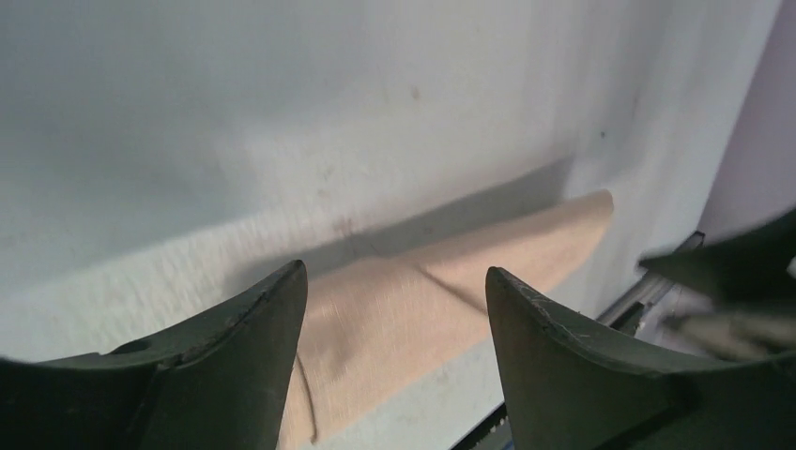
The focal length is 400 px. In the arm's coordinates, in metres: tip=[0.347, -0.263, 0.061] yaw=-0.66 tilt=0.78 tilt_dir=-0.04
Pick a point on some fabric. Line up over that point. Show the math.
Fabric: pixel (396, 309)
Going straight down, the gripper lands at: (326, 226)
Error right in the image ~ 0.020 m
Error up in the image ~ -0.042 m
Image right, in the arm's axes = (cos(yaw), sin(yaw)) = (cos(-0.66), sin(-0.66)) = (0.790, -0.613)
Image up, in the arm's axes = (-sin(yaw), cos(yaw)) = (0.613, 0.790)
Move = error right * image right + error up * image up = 0.020 * (0.790, -0.613) + (-0.042) * (0.613, 0.790) = (-0.010, -0.045) m
Goal = tip + move = (0.347, -0.263) + (-0.010, -0.045) = (0.337, -0.308) m
Distance to move = sqrt((-0.010)**2 + (-0.045)**2) = 0.046 m
Lined up to begin with (within 0.02 m)? 0.046 >= 0.02, so no
